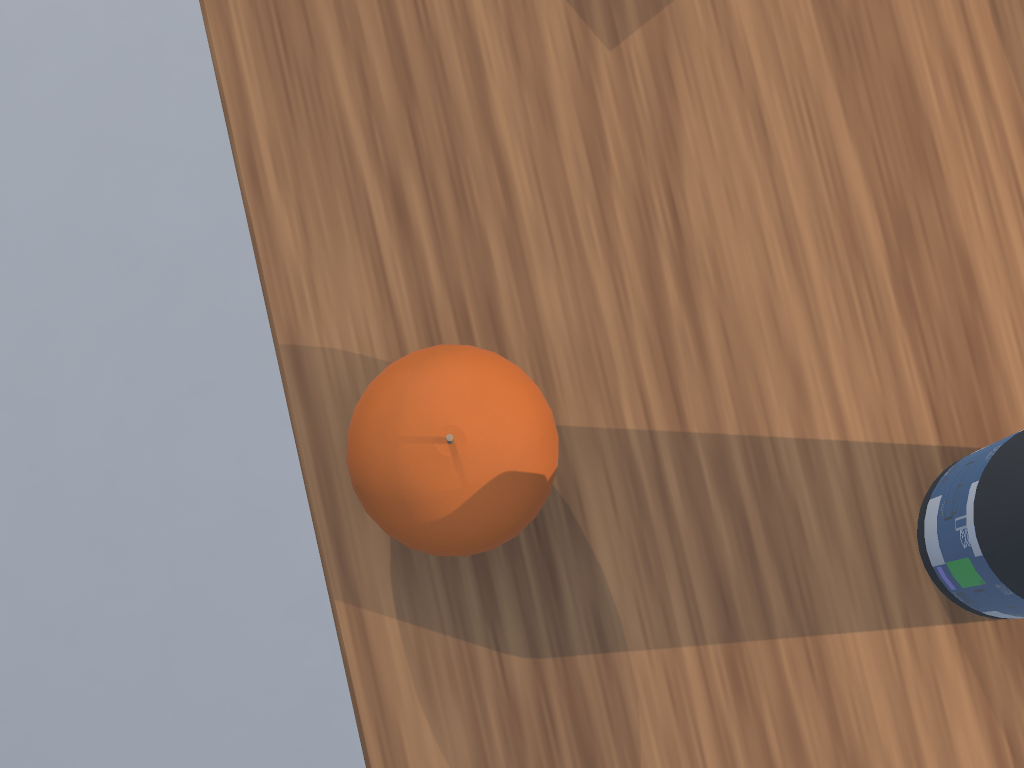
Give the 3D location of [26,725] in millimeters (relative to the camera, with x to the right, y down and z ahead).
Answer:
(-389, 273, 1749)

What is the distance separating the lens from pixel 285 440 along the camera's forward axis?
1.779 m

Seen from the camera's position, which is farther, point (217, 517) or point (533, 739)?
point (217, 517)

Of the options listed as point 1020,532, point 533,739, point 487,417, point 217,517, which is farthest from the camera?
point 217,517

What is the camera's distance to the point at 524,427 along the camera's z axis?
2.536ft

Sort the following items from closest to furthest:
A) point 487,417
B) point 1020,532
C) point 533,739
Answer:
point 1020,532
point 487,417
point 533,739

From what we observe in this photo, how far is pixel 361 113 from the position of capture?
85.2 centimetres

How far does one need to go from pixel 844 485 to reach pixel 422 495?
172 mm

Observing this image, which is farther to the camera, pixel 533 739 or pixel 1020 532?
pixel 533 739

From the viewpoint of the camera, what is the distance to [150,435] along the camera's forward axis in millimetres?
1779

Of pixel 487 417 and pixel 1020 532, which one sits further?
pixel 487 417

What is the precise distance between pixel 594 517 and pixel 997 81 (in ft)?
0.763

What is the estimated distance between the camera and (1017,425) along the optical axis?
0.837 metres

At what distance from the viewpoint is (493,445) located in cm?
76.6

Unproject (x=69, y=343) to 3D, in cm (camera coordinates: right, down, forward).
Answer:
(-36.2, -3.3, 178.9)

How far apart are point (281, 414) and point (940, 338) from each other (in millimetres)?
1006

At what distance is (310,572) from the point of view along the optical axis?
5.792 ft

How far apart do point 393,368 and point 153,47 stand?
110.0 cm

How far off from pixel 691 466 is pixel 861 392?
0.071m

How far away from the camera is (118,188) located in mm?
1806

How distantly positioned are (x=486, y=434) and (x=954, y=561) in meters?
0.172

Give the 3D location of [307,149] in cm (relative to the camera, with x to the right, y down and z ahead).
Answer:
(-8.0, -9.1, 85.0)

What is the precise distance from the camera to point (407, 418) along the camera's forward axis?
76.7 centimetres
